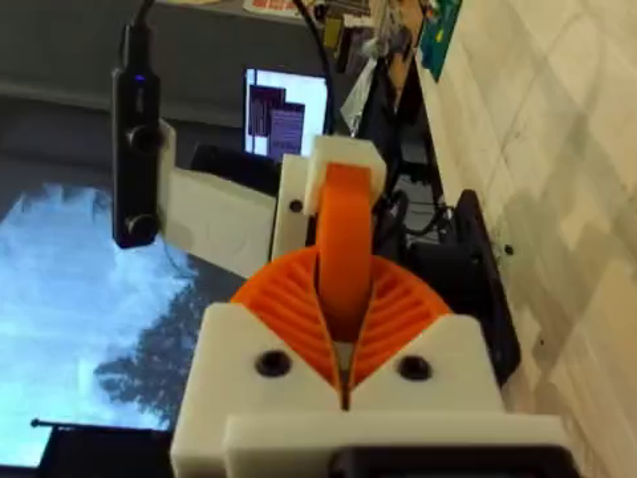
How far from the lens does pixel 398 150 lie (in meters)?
0.928

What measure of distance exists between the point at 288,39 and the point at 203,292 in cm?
174.4

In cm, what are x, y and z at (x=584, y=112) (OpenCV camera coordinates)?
(17.5, -8.4, 31.3)

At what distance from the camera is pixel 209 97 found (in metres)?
3.170

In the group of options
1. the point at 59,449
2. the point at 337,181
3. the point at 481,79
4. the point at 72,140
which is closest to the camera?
the point at 337,181

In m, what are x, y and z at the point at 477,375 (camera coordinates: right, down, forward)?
(0.037, 0.032, 0.112)

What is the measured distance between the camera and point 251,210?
0.307 metres

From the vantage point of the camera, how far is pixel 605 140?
0.287 metres

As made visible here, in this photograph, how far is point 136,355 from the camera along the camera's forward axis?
7.543 ft

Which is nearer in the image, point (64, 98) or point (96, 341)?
point (96, 341)

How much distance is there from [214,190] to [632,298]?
249 mm

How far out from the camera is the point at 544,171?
0.356 meters

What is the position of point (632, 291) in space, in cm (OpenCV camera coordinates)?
(16.6, 2.8, 25.2)

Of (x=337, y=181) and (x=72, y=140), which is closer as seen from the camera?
(x=337, y=181)

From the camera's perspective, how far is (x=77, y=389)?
2160mm

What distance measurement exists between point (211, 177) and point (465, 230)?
0.889 ft

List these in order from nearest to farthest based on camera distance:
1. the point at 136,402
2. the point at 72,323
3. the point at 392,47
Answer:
1. the point at 392,47
2. the point at 136,402
3. the point at 72,323

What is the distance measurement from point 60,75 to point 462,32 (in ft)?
10.479

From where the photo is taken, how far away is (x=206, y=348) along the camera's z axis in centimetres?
11.5

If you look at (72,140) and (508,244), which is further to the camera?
(72,140)

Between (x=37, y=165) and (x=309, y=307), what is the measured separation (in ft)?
10.405

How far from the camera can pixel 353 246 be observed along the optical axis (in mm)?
141

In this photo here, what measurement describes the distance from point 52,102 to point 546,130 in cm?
345.0
